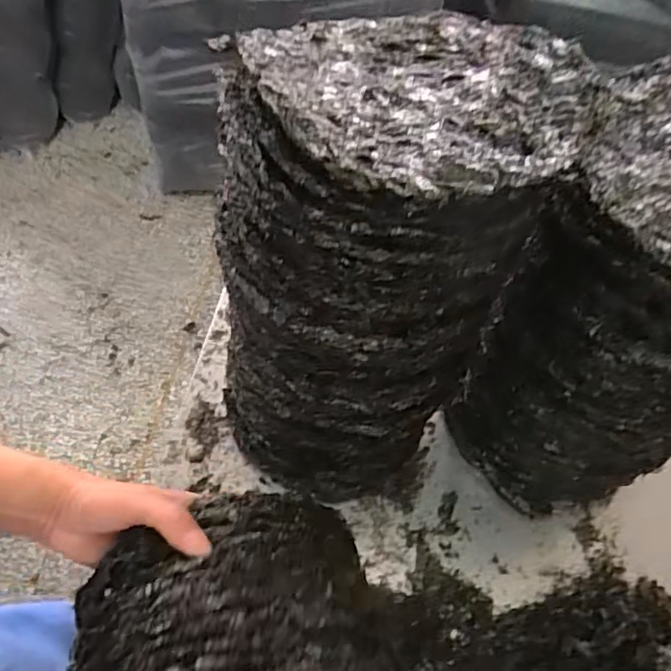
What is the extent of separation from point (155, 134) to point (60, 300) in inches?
25.98

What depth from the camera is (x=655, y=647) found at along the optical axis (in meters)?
0.48

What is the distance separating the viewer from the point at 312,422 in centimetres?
46.2

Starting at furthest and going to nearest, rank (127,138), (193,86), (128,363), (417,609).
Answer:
1. (127,138)
2. (193,86)
3. (128,363)
4. (417,609)

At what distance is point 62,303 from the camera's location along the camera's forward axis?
1709 mm

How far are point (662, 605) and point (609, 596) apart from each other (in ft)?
0.15

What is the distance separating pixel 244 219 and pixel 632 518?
0.49 metres

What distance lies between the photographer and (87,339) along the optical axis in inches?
63.74

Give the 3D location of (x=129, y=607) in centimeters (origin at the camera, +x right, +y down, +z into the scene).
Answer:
(-11.9, 15.8, 32.0)

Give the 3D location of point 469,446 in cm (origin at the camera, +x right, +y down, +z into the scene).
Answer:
(13.8, 11.6, 60.1)

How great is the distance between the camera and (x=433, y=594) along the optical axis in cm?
53.0

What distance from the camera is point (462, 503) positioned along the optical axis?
1.918 feet

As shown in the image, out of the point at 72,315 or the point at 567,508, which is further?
the point at 72,315

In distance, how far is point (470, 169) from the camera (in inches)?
11.80

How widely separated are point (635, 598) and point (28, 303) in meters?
1.71

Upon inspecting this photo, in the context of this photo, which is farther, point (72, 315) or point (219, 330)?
point (72, 315)

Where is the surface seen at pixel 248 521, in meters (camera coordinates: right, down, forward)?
(-0.055, 0.118, 0.359)

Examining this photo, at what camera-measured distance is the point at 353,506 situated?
0.58 metres

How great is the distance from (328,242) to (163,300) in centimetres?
149.9

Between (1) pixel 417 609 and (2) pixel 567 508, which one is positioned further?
(2) pixel 567 508

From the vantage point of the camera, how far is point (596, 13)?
1837mm

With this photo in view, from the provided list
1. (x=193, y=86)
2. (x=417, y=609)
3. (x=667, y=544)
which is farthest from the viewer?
(x=193, y=86)

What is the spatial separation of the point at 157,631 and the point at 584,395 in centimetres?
32.9
